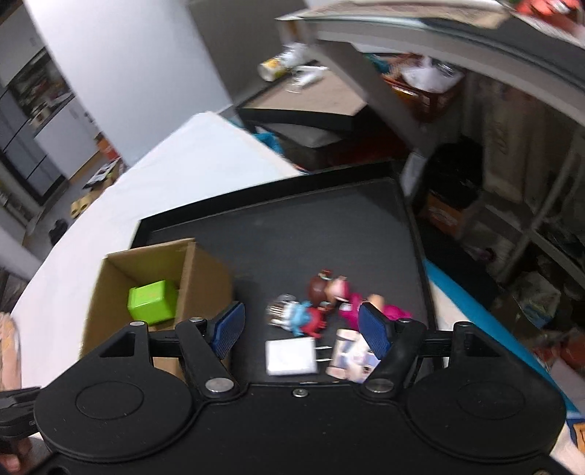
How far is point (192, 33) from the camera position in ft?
3.553

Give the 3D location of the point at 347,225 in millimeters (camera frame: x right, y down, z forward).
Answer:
(54, -19, 314)

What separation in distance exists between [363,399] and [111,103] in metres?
1.645

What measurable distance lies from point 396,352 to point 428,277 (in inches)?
7.15

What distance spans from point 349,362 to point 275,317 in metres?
0.090

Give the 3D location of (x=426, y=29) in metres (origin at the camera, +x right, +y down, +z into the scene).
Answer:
(0.088, -0.149, 0.132)

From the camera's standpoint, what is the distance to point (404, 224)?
0.294 metres

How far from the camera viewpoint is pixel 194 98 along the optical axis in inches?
53.13

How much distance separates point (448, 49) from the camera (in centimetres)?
13.3

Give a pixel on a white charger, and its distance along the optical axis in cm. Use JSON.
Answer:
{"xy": [290, 356], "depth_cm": 23.5}

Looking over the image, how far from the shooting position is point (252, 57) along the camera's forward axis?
2.166ft

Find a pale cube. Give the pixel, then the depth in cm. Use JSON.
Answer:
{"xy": [350, 356], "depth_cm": 20.6}

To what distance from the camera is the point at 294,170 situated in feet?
1.295

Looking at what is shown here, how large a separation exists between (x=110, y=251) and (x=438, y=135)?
73.5 cm

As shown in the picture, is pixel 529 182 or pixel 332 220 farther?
pixel 529 182

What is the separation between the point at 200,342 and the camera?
77 mm

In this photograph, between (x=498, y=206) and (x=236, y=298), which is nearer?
(x=236, y=298)

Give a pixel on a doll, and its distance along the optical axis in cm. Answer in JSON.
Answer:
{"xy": [329, 288], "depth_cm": 25.5}

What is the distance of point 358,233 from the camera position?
1.000 ft

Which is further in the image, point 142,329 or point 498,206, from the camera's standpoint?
point 498,206
